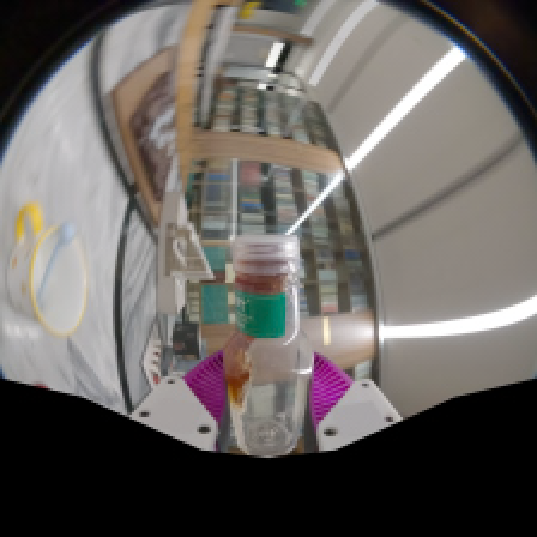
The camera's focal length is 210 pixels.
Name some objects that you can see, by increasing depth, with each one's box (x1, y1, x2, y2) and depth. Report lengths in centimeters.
- bookshelf: [187, 158, 372, 326], 262.6 cm
- bookshelf: [209, 77, 336, 151], 324.5 cm

